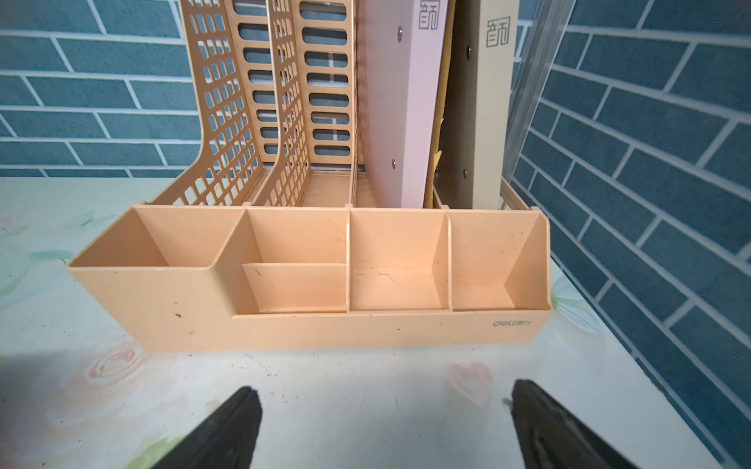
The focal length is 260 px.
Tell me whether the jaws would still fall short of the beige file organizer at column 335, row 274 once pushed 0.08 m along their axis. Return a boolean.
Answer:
true
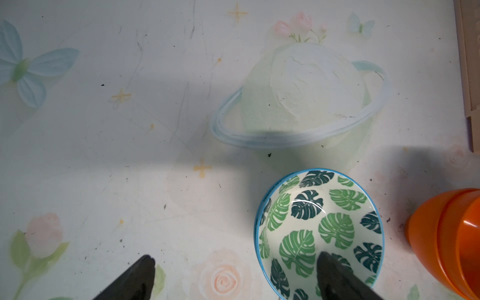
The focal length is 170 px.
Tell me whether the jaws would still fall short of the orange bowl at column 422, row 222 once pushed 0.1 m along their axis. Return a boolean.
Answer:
false
